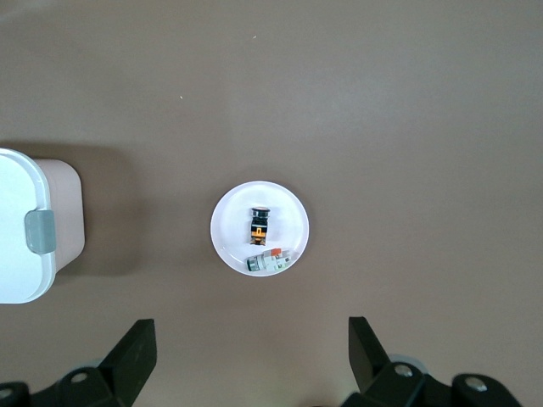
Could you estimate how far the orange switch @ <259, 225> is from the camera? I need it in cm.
Depth: 59.5 cm.
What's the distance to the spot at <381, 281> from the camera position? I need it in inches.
The camera is 25.4 in from the spot at <381, 281>.
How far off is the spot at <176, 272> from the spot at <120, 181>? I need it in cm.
About 20.8 cm, straight-line.
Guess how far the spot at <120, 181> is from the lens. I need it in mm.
Maybe 619 mm.
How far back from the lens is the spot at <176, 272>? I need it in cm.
About 65.1 cm.
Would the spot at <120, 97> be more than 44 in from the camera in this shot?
No.
